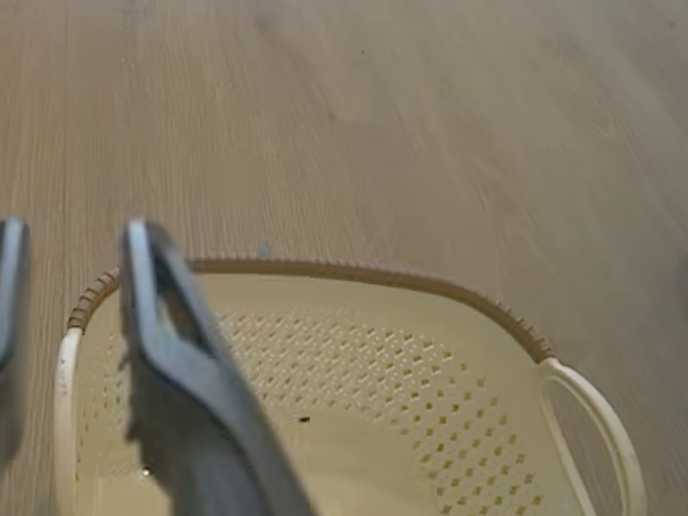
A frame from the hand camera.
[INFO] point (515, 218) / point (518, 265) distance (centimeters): 6.1
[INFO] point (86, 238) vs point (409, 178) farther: point (409, 178)
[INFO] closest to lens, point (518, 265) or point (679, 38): point (518, 265)
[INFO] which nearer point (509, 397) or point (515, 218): point (509, 397)
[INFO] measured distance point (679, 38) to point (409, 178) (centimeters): 56.3
